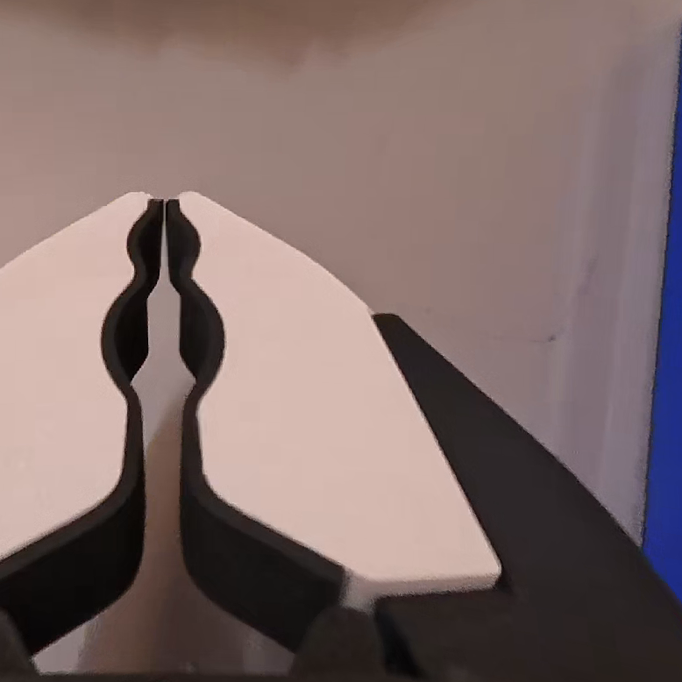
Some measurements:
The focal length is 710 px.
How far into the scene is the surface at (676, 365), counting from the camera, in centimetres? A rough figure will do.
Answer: 23
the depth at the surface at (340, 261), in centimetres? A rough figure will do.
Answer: 23
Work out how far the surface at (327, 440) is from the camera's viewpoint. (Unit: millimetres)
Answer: 81
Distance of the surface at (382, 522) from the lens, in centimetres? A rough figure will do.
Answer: 7
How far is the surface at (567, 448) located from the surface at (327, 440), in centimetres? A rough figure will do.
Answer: 16
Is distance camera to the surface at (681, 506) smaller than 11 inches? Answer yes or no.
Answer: yes
